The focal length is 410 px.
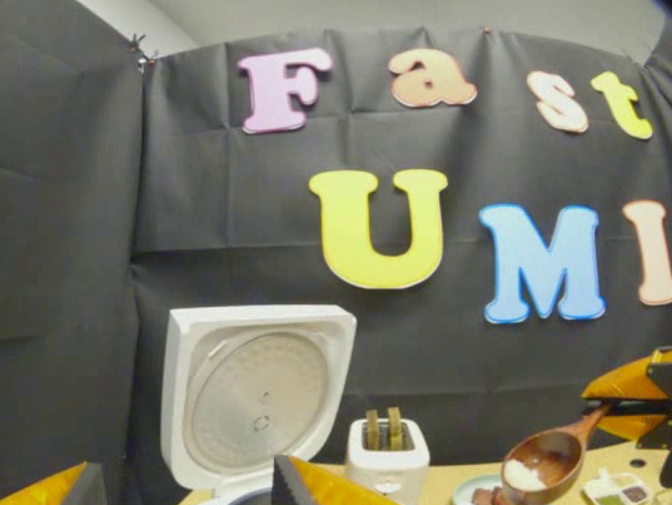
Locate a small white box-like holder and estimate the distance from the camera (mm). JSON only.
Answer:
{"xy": [388, 460], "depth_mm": 573}

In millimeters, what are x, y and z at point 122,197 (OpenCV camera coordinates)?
(-607, -197, 1033)

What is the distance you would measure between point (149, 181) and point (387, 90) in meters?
0.806

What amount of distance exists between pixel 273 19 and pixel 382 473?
11.124 feet

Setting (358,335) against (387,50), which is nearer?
(358,335)

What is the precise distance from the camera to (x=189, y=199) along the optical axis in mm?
1083

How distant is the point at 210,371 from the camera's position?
406 mm

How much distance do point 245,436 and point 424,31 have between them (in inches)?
56.31

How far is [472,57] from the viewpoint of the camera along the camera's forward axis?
1137mm

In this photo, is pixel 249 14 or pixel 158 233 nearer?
pixel 158 233

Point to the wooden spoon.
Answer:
(547, 460)

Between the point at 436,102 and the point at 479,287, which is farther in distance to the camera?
the point at 436,102

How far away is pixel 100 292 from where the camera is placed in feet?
2.857

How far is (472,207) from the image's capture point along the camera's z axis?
995mm

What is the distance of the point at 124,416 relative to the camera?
0.858 meters

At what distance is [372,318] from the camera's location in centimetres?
94.2

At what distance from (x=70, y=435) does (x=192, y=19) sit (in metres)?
3.533

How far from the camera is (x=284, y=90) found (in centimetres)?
117.7

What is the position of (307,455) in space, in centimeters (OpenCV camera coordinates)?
(-1.9, 32.9, 51.8)
